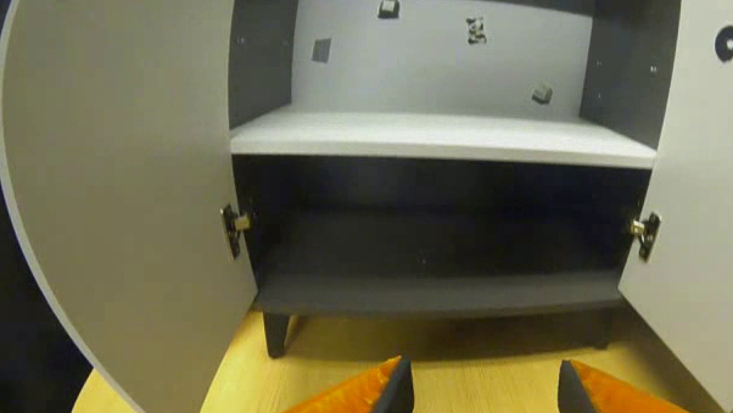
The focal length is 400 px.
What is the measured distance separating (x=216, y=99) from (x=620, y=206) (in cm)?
44.7

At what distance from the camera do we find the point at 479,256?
17.55 inches

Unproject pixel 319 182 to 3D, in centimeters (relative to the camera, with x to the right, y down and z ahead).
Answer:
(-7.4, -4.2, 60.1)

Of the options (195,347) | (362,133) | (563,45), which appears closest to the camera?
(195,347)

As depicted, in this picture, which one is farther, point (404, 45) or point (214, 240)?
point (404, 45)

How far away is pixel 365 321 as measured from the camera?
0.510 metres

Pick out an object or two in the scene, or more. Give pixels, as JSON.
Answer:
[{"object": "cabinet", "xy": [445, 121]}]

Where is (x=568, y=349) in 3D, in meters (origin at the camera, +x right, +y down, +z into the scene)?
(0.242, 0.211, 0.414)

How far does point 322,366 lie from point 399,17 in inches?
22.12

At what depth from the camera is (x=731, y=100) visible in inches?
7.86

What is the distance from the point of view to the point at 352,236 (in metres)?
0.506

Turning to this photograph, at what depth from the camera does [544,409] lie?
13.20 inches

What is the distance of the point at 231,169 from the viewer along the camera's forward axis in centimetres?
36.2

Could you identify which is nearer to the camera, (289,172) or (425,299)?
(425,299)

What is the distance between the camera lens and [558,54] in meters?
0.531

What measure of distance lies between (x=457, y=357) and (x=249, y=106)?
421mm

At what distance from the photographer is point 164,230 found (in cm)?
25.5

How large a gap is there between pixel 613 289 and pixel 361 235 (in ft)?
1.046
